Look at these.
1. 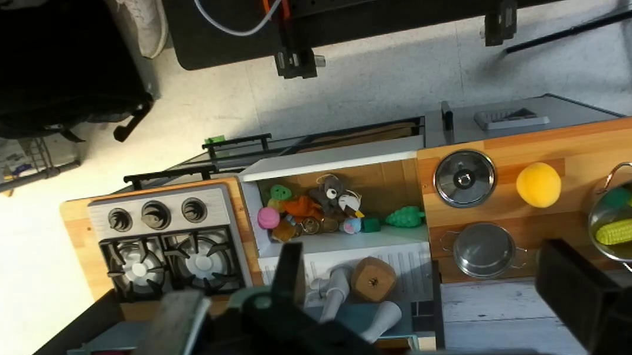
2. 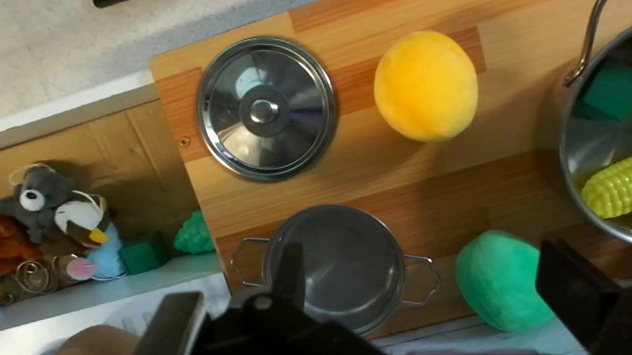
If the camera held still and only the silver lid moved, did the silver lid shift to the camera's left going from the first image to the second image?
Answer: Yes.
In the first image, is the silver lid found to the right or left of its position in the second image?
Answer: Right.
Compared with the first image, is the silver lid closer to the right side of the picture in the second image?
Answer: No.
